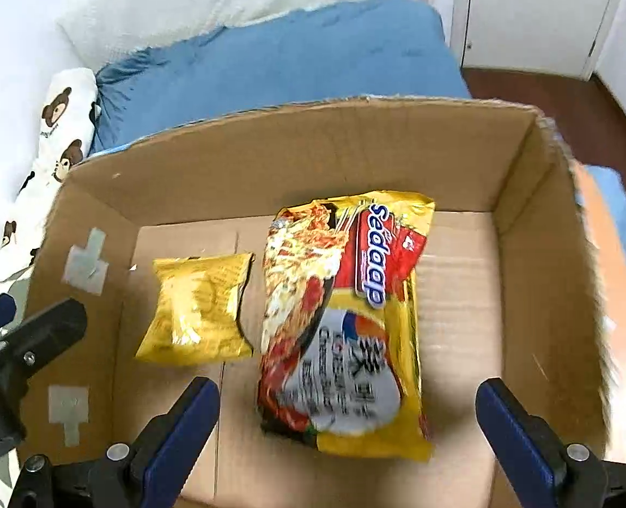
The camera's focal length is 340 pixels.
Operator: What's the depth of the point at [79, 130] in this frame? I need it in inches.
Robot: Approximately 36.7 inches.
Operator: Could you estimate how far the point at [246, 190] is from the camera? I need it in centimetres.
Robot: Approximately 23.2 centimetres.
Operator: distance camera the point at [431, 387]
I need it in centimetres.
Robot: Approximately 19.0 centimetres.
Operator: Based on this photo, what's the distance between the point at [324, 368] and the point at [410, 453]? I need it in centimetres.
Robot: Approximately 7.2 centimetres.
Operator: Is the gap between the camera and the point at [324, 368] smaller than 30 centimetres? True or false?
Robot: True.
